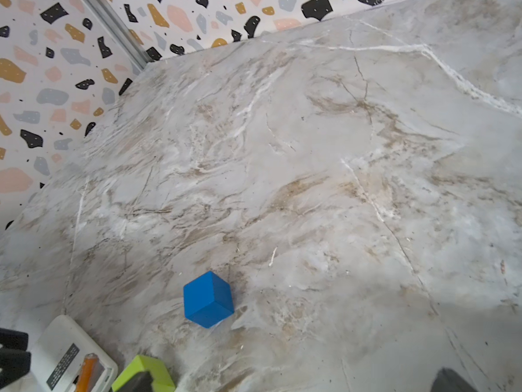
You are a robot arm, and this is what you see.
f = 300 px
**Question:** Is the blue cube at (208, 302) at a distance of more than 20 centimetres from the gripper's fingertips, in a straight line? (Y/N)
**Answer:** N

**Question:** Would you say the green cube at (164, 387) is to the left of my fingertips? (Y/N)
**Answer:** Y

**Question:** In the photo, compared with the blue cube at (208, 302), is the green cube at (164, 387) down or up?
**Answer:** down

